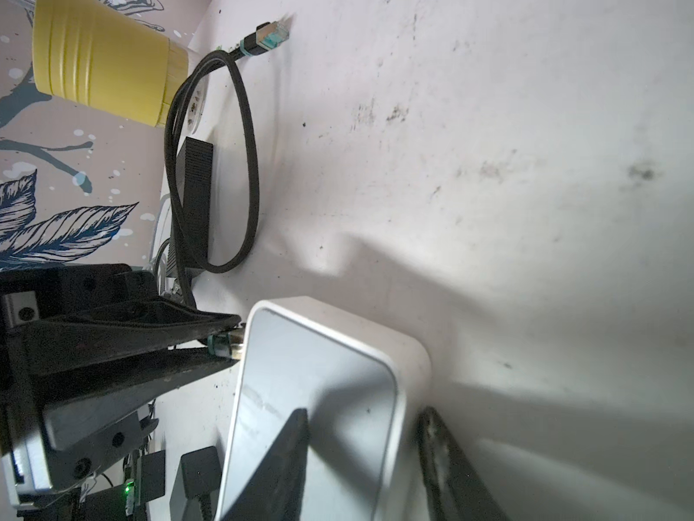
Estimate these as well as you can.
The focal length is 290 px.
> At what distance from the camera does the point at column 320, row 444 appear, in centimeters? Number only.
9.5
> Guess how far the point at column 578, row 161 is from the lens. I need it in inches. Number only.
2.6
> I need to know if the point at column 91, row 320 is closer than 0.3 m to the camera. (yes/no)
Yes.
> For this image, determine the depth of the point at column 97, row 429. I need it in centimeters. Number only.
13.9
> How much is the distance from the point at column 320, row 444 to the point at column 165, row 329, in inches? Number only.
3.6
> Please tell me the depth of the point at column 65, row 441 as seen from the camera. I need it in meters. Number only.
0.137
